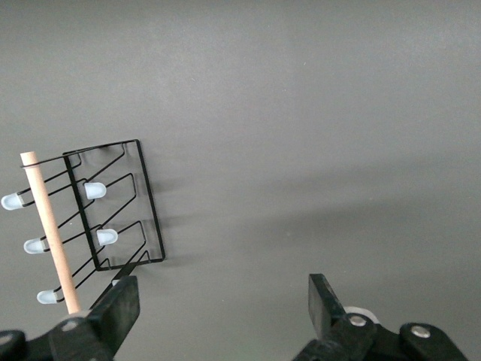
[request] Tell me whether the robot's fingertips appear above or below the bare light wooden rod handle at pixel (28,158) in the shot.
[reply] below
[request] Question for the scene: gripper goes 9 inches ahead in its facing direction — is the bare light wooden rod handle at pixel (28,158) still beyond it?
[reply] no
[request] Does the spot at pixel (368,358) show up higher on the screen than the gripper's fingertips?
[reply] no
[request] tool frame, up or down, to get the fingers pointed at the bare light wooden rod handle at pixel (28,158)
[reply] up
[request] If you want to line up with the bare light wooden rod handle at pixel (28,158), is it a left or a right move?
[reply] left
